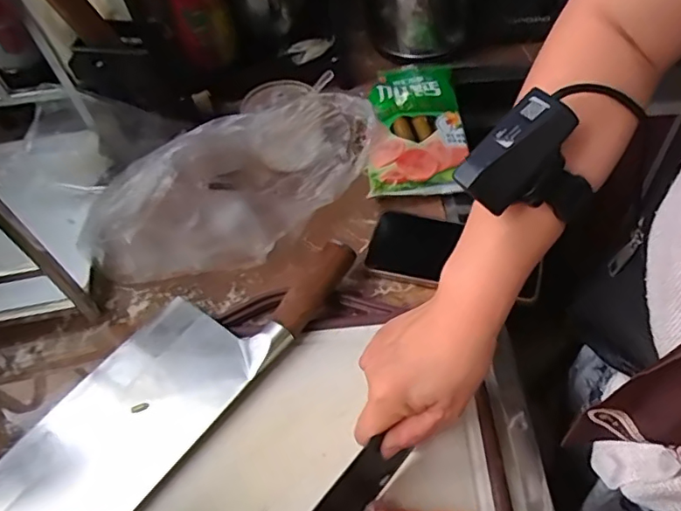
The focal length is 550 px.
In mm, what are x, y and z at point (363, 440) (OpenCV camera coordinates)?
(17, 122, 356)

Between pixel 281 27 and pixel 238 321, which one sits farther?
pixel 281 27

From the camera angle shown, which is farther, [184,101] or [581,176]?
[184,101]

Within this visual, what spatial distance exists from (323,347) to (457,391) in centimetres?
16.5

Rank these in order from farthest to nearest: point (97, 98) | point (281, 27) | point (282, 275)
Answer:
1. point (281, 27)
2. point (97, 98)
3. point (282, 275)

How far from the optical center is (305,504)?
0.390 meters

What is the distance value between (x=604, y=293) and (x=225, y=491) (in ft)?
1.016

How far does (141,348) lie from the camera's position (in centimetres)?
48.6

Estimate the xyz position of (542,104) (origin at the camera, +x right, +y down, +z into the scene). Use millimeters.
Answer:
(112, -83, 293)

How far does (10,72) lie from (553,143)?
60.4cm

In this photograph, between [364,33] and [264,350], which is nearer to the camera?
[264,350]

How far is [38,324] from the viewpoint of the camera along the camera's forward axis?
1.735 ft

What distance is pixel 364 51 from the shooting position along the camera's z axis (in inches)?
29.02

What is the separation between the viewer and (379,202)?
1.869 ft

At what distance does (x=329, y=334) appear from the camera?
475 mm

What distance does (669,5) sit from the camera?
0.287 metres

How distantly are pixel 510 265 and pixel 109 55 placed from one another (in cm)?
46.3

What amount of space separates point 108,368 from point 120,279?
0.342ft

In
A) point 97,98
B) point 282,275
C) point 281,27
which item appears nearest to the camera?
point 282,275

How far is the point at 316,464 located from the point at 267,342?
0.107m

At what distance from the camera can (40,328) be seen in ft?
1.742

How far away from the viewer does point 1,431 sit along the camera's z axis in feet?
1.576

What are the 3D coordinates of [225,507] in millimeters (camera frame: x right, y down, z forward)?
(-78, 178, 395)
